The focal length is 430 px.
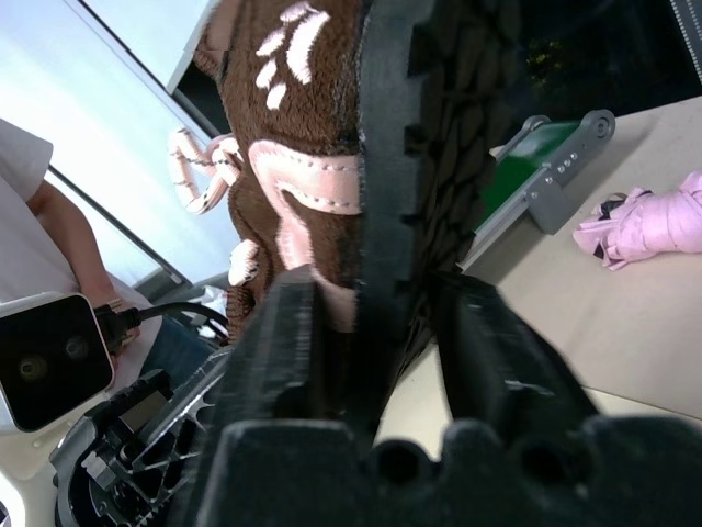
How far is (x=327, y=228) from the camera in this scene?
8.3 cm

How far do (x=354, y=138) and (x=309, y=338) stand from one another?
35mm

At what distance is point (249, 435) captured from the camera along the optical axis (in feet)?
0.192

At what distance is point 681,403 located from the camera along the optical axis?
274 mm

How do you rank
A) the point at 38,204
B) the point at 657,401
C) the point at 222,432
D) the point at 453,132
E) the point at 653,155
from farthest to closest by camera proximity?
the point at 38,204, the point at 653,155, the point at 657,401, the point at 453,132, the point at 222,432

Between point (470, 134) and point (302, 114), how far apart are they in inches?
1.60

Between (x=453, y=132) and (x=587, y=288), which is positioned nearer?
(x=453, y=132)

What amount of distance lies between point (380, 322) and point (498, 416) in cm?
2.7

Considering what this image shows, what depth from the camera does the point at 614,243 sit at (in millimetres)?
357

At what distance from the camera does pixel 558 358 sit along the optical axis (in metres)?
0.073

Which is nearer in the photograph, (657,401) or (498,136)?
(498,136)

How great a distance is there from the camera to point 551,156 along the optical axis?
1.526 ft

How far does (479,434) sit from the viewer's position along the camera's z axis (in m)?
0.059

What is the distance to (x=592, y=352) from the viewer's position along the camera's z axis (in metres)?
0.343

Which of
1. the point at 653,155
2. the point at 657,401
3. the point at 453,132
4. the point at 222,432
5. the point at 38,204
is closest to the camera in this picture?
the point at 222,432

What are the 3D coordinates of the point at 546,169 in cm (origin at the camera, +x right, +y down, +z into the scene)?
(21.4, -9.9, 46.1)

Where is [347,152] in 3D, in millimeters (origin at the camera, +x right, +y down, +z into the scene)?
(0, -19, 76)

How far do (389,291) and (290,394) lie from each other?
0.088 feet

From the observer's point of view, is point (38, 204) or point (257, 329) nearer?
point (257, 329)

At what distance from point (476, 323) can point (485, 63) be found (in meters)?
0.056

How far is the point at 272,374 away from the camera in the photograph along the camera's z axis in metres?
0.067

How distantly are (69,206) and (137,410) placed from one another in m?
0.869

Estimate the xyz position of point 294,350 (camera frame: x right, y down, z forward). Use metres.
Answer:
(-0.008, 0.014, 0.069)
